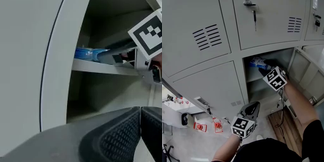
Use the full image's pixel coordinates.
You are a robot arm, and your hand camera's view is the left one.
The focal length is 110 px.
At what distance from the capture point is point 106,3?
323 millimetres

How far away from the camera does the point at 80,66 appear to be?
0.639 ft

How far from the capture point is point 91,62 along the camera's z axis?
20.6 cm

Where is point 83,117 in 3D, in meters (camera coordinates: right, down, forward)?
(0.005, 0.140, 0.435)

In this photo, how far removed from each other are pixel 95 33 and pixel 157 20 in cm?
45.4

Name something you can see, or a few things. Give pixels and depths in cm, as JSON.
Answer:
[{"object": "packet", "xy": [88, 53], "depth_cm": 27.7}]

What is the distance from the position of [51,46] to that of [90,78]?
1.441ft

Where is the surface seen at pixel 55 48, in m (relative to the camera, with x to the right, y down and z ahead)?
(-0.028, -0.032, 0.117)

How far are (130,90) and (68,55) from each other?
0.296 metres

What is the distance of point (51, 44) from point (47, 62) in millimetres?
18

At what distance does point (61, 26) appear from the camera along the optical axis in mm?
113

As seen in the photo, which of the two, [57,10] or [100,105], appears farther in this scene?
[100,105]

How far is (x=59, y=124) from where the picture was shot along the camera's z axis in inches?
5.45

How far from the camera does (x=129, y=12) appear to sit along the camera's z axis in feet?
1.115

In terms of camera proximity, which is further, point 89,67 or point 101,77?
point 101,77

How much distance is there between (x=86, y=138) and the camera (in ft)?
0.232

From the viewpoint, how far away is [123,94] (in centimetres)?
37.8

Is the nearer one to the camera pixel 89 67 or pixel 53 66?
pixel 53 66
